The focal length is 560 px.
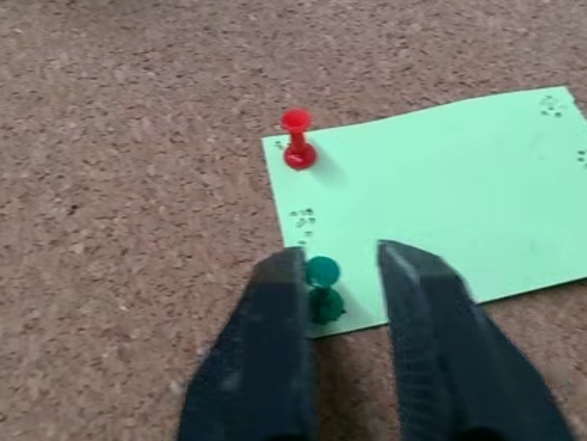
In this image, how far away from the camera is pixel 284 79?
142 millimetres

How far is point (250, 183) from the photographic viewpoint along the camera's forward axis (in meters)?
0.124

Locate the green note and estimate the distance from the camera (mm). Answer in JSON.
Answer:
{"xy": [480, 207], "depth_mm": 120}

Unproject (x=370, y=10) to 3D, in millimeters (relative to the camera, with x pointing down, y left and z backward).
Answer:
(-61, -22, -157)

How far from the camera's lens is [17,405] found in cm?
9.8

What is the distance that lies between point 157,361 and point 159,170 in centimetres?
4.5

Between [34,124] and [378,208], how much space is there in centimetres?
8.6

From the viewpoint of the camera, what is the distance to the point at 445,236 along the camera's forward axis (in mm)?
116

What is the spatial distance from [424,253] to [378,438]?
0.106 feet

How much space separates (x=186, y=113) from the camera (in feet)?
0.444

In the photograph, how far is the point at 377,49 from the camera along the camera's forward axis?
14.8 centimetres

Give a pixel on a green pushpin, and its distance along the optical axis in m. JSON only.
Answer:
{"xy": [323, 290], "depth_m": 0.102}

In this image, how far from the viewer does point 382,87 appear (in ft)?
0.459

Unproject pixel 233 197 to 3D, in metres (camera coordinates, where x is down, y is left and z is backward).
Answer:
(-0.005, 0.013, -0.122)

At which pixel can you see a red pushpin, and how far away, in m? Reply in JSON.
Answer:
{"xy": [298, 138], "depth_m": 0.121}

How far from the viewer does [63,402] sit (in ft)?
0.324

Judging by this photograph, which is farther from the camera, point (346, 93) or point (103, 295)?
point (346, 93)

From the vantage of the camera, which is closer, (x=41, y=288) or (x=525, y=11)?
(x=41, y=288)

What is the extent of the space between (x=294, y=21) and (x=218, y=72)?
29 millimetres

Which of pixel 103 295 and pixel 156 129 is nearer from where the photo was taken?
pixel 103 295
